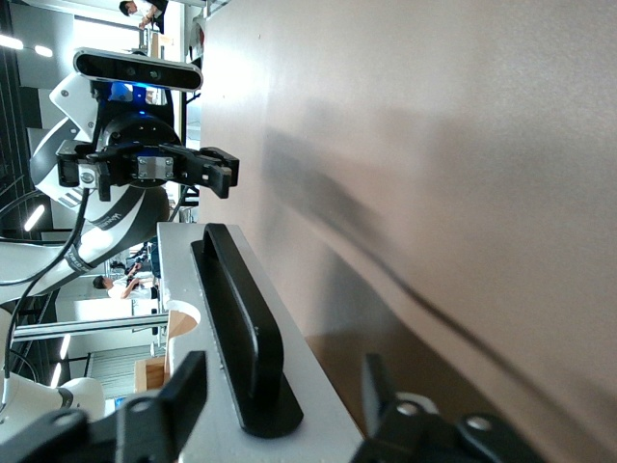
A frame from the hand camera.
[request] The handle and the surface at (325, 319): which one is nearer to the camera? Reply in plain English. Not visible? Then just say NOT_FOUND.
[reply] Weighing the handle against the surface at (325, 319) for camera distance, the nearer is the handle.
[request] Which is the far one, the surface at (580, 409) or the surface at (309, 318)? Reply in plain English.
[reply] For the surface at (580, 409) versus the surface at (309, 318), the deeper object is the surface at (309, 318).
